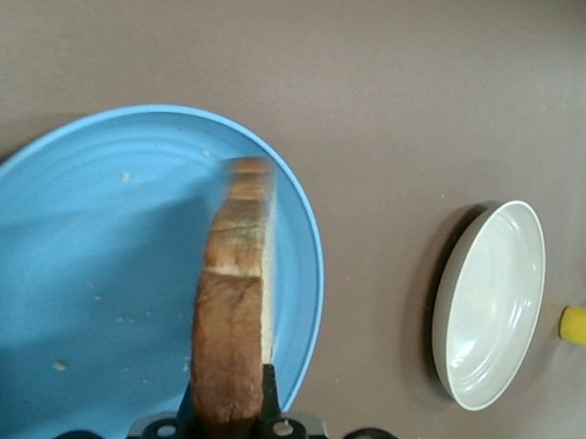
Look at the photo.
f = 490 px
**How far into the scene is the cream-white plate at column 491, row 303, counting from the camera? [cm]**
Approximately 50.9 centimetres.

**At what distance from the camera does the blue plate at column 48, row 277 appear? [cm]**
Roughly 19.2 centimetres from the viewpoint.

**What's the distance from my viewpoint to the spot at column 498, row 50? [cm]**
I'd estimate 45.4 centimetres.

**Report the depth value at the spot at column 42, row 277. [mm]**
Somewhere near 191 millimetres.

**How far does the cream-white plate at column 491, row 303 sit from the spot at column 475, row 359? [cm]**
I get 5.8 centimetres.

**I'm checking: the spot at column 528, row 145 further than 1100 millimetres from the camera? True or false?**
false

